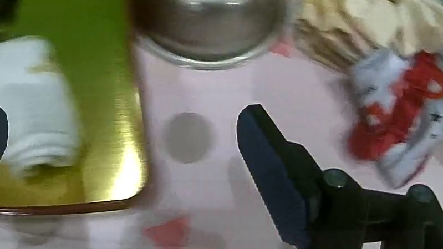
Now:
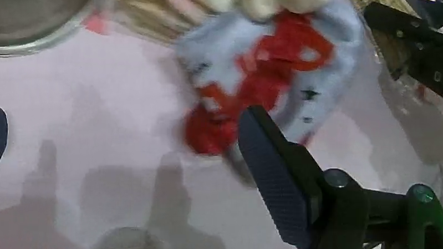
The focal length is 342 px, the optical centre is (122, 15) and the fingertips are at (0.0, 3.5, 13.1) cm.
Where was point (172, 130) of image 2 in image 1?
[340, 140]
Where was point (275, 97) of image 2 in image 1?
[413, 118]
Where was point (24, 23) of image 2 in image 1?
[226, 41]
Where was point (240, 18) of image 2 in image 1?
[392, 53]
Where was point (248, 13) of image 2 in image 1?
[397, 50]
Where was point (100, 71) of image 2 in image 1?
[285, 88]
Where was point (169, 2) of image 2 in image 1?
[350, 36]
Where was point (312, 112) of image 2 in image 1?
[437, 131]
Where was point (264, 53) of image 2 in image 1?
[406, 83]
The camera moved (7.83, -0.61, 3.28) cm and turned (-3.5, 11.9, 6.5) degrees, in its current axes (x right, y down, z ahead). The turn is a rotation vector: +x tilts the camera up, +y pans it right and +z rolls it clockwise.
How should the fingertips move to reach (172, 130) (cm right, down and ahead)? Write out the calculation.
Same point in image 1: (340, 140)
Lens distortion: too large to triangulate
Estimated depth ≈ 16.9 cm
Right of the camera ≈ 2.6 cm
Down from the camera ≈ 5.9 cm
Offset = (right, down, depth) - fingertips = (2.6, 5.9, 16.9) - (0.0, 3.5, 13.1) = (2.6, 2.4, 3.8) cm
Would the fingertips close on that exact spot? no
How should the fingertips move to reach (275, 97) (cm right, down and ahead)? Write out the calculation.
Same point in image 1: (413, 118)
Lens distortion: too large to triangulate
Estimated depth ≈ 15.8 cm
Right of the camera ≈ 7.8 cm
Down from the camera ≈ 4.2 cm
Offset = (right, down, depth) - fingertips = (7.8, 4.2, 15.8) - (0.0, 3.5, 13.1) = (7.8, 0.7, 2.7) cm
Would the fingertips close on that exact spot? no
